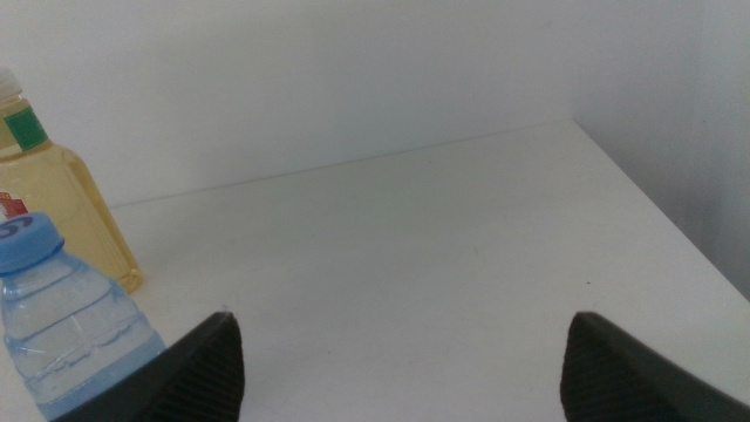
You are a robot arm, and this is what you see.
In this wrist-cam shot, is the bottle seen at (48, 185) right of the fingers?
no
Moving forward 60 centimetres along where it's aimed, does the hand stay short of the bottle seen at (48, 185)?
no
